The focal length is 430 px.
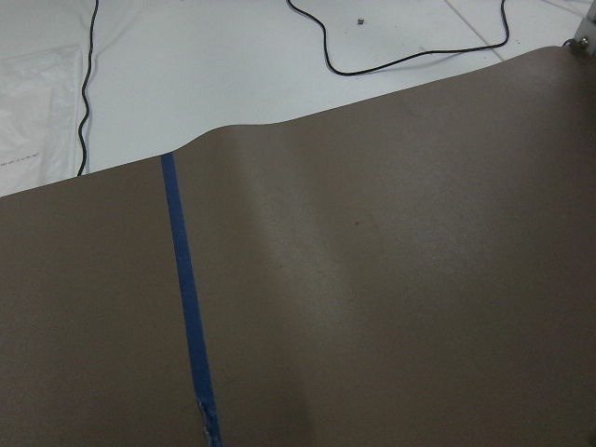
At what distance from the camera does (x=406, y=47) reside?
580 millimetres

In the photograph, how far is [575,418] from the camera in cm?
22.2

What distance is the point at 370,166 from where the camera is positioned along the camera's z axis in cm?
32.9

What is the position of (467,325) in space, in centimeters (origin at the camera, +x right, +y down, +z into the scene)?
(9.9, 5.8, 25.4)

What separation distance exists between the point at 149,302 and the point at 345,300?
0.13m

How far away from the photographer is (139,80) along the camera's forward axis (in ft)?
1.92

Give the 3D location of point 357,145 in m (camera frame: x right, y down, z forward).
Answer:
(0.046, -0.063, 0.341)

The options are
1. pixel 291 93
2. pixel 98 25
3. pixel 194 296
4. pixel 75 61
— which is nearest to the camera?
pixel 194 296

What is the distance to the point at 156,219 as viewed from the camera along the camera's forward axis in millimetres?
317

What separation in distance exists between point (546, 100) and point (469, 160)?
0.314 feet

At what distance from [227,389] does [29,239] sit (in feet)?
0.63

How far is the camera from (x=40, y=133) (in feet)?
1.77

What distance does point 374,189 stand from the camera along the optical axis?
0.32 metres

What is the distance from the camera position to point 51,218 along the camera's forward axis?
12.84 inches

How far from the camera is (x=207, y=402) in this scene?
242 mm

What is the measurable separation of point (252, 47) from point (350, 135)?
0.33 meters

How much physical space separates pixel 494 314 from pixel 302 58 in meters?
0.45

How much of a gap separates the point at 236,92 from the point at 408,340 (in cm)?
41.1

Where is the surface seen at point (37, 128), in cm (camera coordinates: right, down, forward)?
(-32.9, -12.3, 54.5)

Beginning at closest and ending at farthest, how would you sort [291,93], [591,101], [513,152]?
1. [513,152]
2. [591,101]
3. [291,93]

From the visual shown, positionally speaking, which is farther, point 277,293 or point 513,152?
point 513,152

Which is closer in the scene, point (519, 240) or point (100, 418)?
point (100, 418)

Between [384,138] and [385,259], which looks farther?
[384,138]
